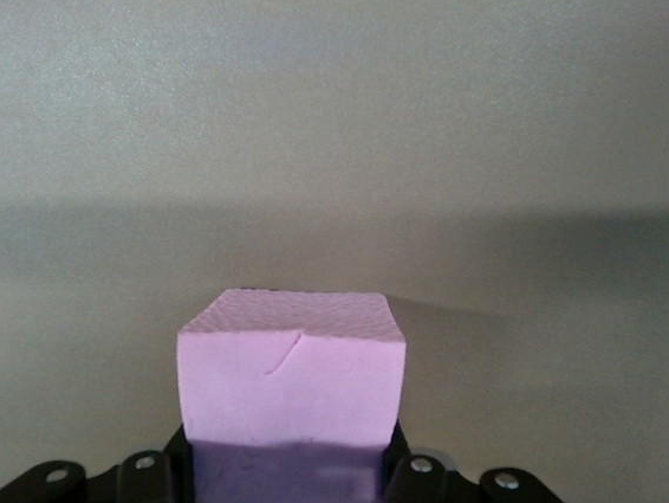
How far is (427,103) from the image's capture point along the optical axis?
15.7cm

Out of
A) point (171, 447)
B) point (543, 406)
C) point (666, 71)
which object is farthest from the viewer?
point (543, 406)

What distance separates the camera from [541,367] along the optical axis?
173 millimetres

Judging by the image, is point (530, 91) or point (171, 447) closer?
point (171, 447)

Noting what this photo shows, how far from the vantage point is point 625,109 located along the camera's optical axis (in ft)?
0.51

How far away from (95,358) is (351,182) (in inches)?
4.95

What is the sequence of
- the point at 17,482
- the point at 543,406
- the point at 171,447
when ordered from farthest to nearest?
the point at 543,406 → the point at 171,447 → the point at 17,482

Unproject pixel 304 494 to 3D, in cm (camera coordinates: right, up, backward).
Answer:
(-0.8, -6.8, -12.6)

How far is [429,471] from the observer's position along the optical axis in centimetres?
11.1

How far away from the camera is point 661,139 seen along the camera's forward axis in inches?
6.13

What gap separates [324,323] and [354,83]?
0.271 feet

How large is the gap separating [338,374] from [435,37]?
0.370 ft

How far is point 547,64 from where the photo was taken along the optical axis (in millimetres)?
153

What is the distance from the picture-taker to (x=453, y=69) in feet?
0.51

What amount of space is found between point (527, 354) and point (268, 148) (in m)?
0.12

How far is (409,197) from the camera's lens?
16.4cm

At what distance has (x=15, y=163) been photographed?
16.9cm

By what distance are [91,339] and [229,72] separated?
11.8 centimetres

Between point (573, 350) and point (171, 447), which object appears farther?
point (573, 350)

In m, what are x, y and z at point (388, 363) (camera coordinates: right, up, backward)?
(0.014, -0.029, -0.119)

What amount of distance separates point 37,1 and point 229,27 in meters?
0.07

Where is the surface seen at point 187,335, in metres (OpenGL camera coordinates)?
(-0.039, -0.022, -0.118)
